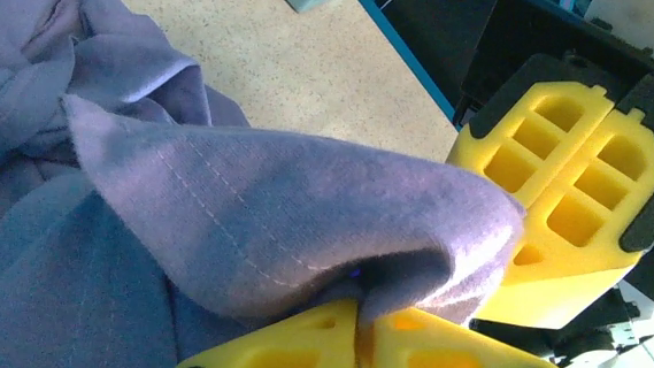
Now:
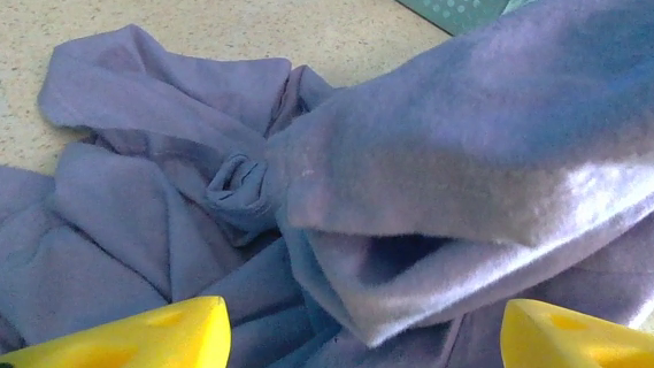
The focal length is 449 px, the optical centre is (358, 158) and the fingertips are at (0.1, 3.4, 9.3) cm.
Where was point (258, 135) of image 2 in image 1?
[12, 49]
